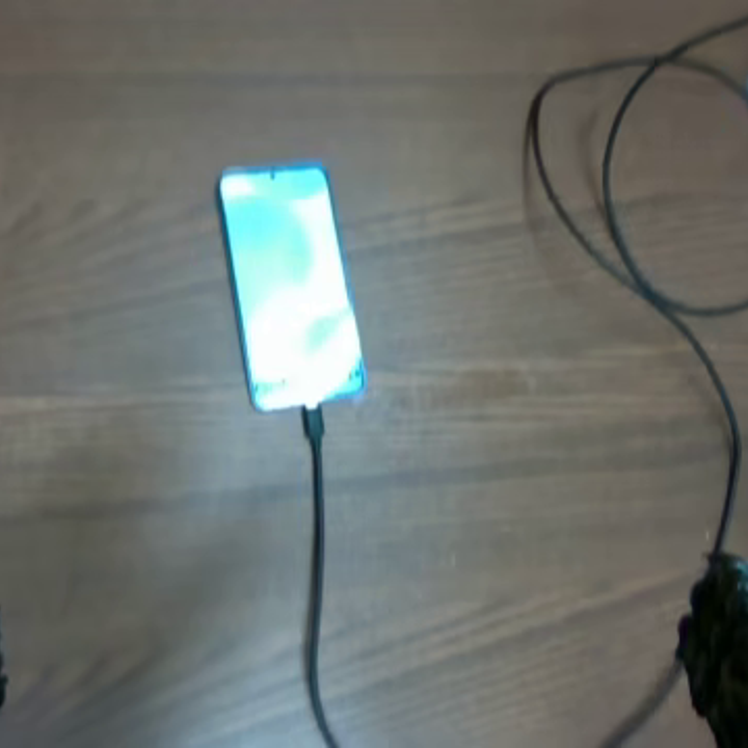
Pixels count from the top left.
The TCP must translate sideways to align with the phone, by 1.0 inches to the left.
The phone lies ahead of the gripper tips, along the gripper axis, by 14.6 inches.
